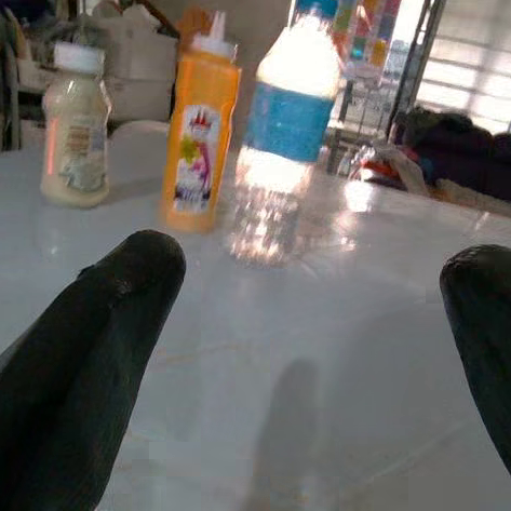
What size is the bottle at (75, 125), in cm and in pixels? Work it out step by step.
Physical size ≈ 12.8 cm
Endpoints: (74, 205), (78, 45)
Size in the image = √((78 − 74)² + (205 − 45)²) = 160 px
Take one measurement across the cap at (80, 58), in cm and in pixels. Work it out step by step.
Physical size ≈ 3.7 cm
Endpoints: (54, 54), (103, 62)
Size in the image = √((103 − 54)² + (62 − 54)²) = 50 px
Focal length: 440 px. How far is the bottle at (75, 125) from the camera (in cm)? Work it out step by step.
Depth = focal length × physical size / size in the image = 440 × 12.8 / 160 = 35.2 cm
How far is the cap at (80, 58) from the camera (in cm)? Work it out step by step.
Depth = focal length × physical size / size in the image = 440 × 3.7 / 50 = 32.6 cm
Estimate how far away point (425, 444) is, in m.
0.205
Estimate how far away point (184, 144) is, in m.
0.353
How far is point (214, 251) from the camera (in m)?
0.359
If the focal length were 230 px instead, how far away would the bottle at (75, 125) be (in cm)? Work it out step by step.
Depth = focal length × physical size / size in the image = 230 × 12.8 / 160 = 18.4 cm
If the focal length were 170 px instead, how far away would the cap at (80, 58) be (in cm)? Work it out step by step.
Depth = focal length × physical size / size in the image = 170 × 3.7 / 50 = 12.6 cm
